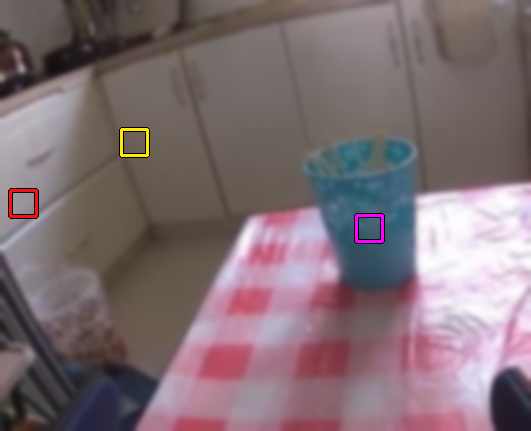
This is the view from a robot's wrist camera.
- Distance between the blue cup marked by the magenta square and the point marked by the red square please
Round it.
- 4 feet
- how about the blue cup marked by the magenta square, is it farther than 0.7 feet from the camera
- yes
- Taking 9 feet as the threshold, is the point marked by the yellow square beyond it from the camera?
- no
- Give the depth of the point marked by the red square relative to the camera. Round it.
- 4 feet
